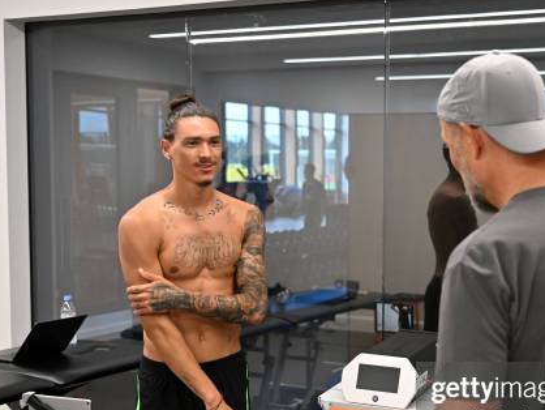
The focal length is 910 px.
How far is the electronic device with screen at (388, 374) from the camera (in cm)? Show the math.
Edge pixels: (342, 369), (433, 369)
Real size ~ 28.3 cm
Size in the image = 433 - 342 = 91 px
Depth = focal length * real size / size in the image = 910 * 28.3 / 91 = 283.0 cm
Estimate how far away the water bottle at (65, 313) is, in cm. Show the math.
Edge pixels: (68, 293), (70, 343)
Real size ~ 22.2 cm
Size in the image = sqrt((70 - 68)**2 + (343 - 293)**2) = 50 px
Depth = focal length * real size / size in the image = 910 * 22.2 / 50 = 404.0 cm
